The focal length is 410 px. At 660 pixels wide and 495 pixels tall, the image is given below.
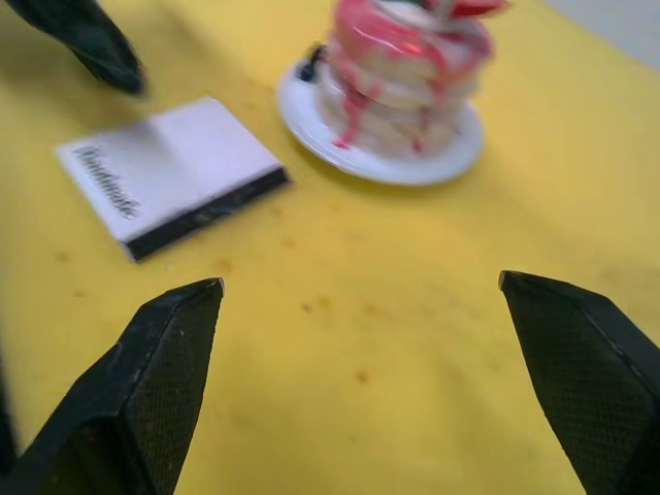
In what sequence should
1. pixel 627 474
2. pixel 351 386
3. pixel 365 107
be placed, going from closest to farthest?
pixel 627 474
pixel 351 386
pixel 365 107

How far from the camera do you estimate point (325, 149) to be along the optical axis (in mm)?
202

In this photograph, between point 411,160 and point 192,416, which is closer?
point 192,416

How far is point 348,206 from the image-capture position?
7.88 inches

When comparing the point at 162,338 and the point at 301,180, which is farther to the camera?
the point at 301,180

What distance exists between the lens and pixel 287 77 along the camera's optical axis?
0.757 feet

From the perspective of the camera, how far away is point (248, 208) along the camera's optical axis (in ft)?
0.62

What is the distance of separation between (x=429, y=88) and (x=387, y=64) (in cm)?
2.2

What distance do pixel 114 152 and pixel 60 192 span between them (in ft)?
0.10

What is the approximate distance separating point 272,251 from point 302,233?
0.02m

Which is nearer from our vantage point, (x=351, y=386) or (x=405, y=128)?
(x=351, y=386)

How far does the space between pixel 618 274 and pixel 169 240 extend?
8.67 inches

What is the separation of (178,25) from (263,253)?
0.614 ft

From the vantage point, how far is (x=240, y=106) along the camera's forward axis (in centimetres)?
23.0

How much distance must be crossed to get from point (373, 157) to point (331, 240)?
0.163 ft

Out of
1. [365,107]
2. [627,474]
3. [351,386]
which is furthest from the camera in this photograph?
[365,107]

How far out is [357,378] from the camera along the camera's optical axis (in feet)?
0.50

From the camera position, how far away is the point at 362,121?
0.642ft

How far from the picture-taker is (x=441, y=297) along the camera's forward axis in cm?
17.8

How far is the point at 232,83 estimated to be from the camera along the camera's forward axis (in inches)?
9.45

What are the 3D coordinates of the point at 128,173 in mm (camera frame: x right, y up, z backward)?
(-95, 32, -183)

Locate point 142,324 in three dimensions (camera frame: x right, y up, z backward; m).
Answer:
(-0.034, -0.015, -0.071)

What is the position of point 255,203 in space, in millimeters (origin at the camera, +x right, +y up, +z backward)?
(-37, 19, -191)
